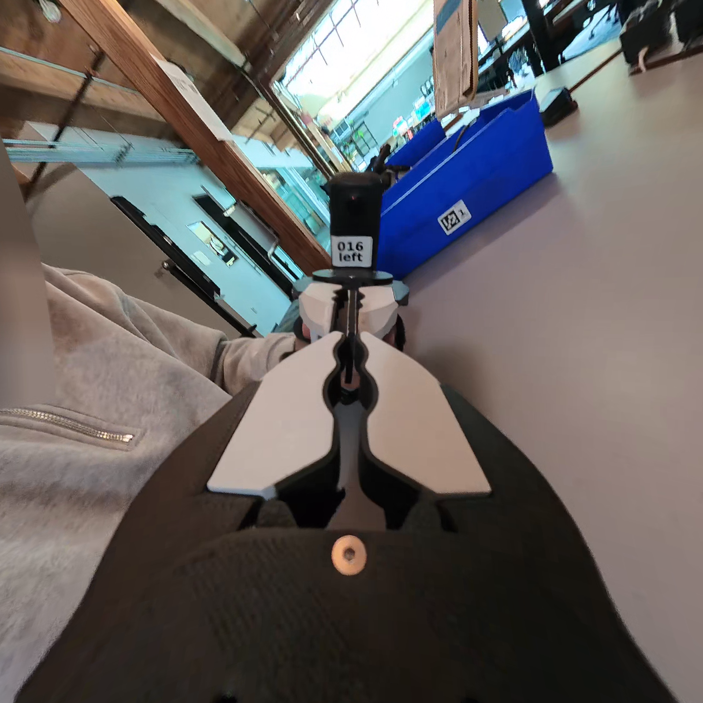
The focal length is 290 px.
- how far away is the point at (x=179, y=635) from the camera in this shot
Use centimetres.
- ~4.2 cm
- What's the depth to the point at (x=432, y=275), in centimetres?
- ~42.4 cm
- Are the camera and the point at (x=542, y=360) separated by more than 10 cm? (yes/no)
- Yes
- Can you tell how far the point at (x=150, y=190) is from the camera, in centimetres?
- ~410.3 cm
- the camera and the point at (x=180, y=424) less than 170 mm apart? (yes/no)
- No
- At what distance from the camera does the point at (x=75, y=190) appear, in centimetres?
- ~343.0 cm
